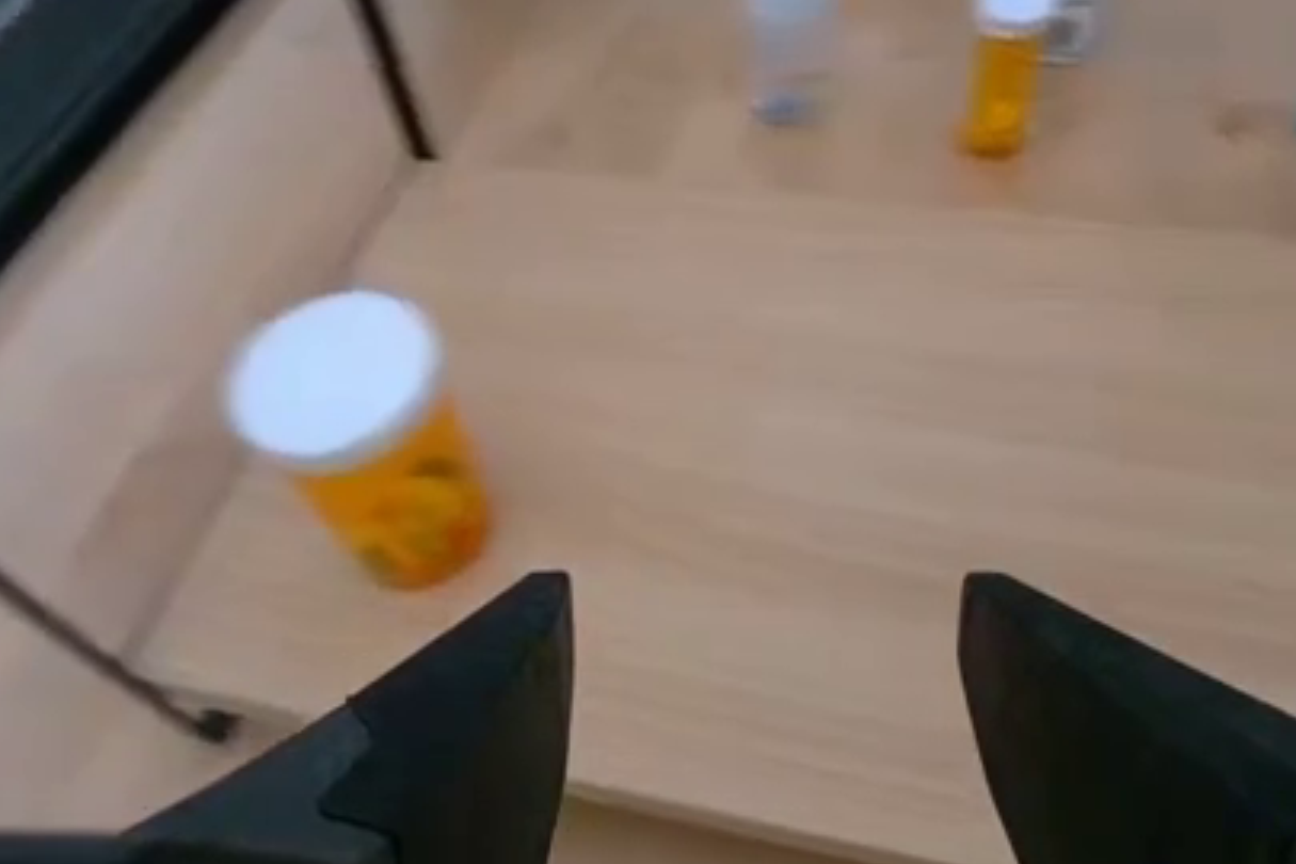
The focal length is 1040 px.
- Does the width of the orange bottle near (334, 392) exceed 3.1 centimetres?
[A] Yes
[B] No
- A
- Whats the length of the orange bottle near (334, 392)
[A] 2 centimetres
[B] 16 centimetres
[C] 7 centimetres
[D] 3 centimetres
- C
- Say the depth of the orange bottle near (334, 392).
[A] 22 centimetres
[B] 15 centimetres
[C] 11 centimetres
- A
